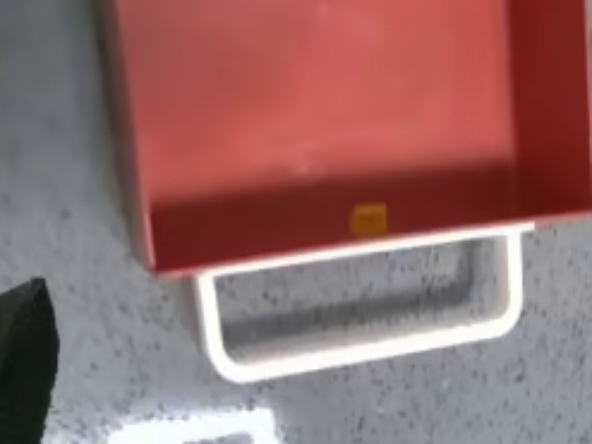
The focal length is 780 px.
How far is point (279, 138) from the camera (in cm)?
35.2
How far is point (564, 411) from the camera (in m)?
0.42
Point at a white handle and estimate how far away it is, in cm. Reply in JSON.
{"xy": [322, 354], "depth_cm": 33.5}
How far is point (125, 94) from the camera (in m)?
0.29
